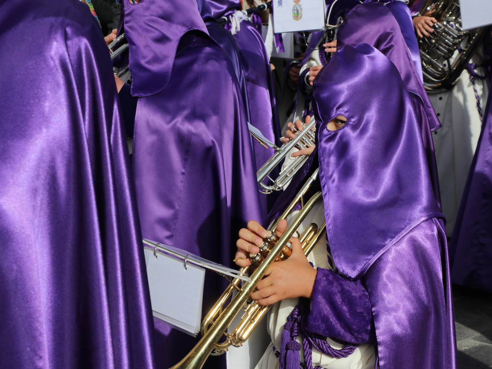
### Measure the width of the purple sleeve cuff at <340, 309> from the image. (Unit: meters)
Best guess: 0.161 meters.

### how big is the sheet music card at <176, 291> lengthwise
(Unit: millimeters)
213 millimeters, roughly.

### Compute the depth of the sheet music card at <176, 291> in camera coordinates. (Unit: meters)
About 1.810 meters from the camera.

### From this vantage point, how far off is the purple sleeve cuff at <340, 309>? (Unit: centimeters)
Approximately 193.3 centimeters.

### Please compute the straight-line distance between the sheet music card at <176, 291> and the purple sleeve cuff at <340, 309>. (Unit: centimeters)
39.4 centimeters

